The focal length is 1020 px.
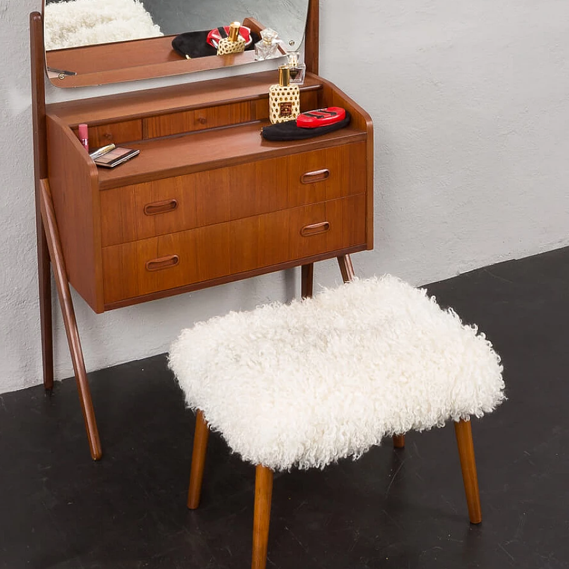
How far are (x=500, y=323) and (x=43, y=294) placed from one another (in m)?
1.46

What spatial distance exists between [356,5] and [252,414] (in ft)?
4.88

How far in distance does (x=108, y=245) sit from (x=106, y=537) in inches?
27.4

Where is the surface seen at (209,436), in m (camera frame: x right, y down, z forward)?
(-0.19, 0.39, 2.65)

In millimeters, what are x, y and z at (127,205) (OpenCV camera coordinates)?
(-385, -193, 2490)

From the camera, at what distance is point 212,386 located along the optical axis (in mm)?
2194

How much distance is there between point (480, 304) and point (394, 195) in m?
0.48

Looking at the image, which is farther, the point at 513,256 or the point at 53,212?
the point at 513,256

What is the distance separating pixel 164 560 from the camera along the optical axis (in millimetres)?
2344

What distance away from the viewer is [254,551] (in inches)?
86.5

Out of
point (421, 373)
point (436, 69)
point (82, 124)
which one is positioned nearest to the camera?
point (421, 373)

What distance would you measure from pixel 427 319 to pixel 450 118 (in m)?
1.23

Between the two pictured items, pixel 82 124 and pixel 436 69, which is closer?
pixel 82 124

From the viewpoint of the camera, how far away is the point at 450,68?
3.30m

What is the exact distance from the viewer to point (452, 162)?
3450mm

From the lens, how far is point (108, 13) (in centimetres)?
261

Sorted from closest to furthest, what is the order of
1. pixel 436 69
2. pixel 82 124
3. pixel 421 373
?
1. pixel 421 373
2. pixel 82 124
3. pixel 436 69

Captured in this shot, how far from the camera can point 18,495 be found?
2.57m

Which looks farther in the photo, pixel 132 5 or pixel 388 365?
pixel 132 5

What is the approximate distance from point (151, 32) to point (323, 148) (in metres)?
0.55

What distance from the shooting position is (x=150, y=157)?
2.61m

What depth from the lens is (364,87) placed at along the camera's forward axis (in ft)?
10.4

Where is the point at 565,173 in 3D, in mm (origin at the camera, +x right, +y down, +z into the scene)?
(1028, -406, 3721)
